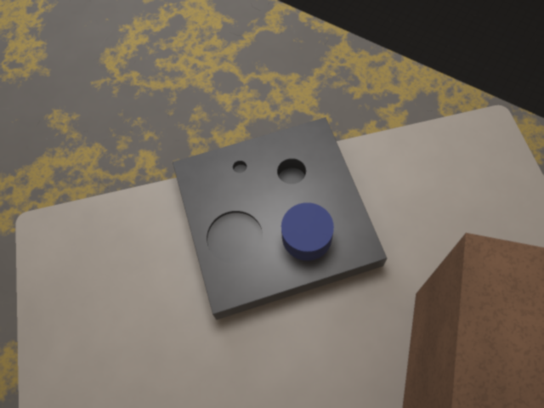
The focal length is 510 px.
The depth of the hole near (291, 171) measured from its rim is 1.8 cm.
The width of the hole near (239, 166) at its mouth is 1.4 cm.
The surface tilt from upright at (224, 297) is 90 deg.
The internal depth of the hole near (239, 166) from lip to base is 0.8 cm.
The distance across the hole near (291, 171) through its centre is 2.7 cm.
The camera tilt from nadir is 25 deg.
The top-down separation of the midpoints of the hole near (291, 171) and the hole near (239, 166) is 4.9 cm.
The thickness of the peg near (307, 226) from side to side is 4.4 cm.
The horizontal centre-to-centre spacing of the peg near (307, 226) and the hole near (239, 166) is 9.4 cm.
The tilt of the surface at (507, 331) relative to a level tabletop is 0 deg.
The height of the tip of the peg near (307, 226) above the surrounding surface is 2.4 cm.
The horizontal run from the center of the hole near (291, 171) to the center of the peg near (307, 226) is 6.7 cm.
